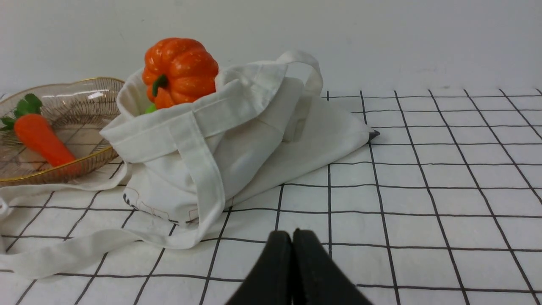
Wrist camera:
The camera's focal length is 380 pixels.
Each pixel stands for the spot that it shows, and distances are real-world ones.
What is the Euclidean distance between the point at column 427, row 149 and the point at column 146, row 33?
43.2 centimetres
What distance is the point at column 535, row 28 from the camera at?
52.4 centimetres
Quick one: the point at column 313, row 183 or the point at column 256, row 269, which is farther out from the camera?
the point at column 313, row 183
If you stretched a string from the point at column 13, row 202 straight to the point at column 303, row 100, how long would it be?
32.5 centimetres
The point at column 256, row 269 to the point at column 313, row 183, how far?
31.7 centimetres
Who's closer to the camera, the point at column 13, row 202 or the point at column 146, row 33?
the point at column 13, row 202
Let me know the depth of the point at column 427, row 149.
44.1 centimetres
